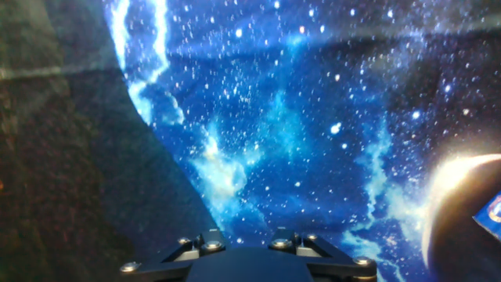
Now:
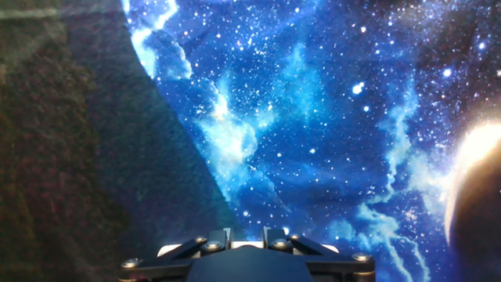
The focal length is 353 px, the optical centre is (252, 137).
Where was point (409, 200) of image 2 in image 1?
[388, 228]
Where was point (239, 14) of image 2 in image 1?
[225, 67]
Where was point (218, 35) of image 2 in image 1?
[207, 85]
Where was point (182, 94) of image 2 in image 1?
[176, 137]
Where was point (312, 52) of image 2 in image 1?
[292, 98]
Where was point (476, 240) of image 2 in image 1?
[452, 262]
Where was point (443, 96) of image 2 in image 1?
[413, 136]
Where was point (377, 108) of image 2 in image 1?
[354, 145]
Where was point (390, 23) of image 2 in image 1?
[361, 72]
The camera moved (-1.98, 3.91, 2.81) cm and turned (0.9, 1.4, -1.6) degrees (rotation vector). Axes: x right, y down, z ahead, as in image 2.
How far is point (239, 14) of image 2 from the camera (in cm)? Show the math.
In image 1: (225, 67)
Lens distortion: small
Corrected for the turn = (225, 67) rotated by (-0.9, -1.4, 1.6) degrees = (218, 72)
Disparity in y = 72 - 14 = 58 px
Pixels from centre = 72 - 137 = -65 px
Depth = (focal length * move down - pixels from centre * move ahead) / disparity = (353 * 3.91 - (-65) * 2.81) / 58 = (1380.23 - (-182.65)) / 58 = 1562.88 / 58 = 26.9 cm
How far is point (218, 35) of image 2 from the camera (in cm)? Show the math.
In image 1: (207, 85)
Lens distortion: small
Corrected for the turn = (207, 85) rotated by (-0.9, -1.4, 1.6) degrees = (200, 89)
Disparity in y = 89 - 35 = 54 px
Pixels from centre = 89 - 137 = -48 px
Depth = (focal length * move down - pixels from centre * move ahead) / disparity = (353 * 3.91 - (-48) * 2.81) / 54 = (1380.23 - (-134.88)) / 54 = 1515.11 / 54 = 28.1 cm
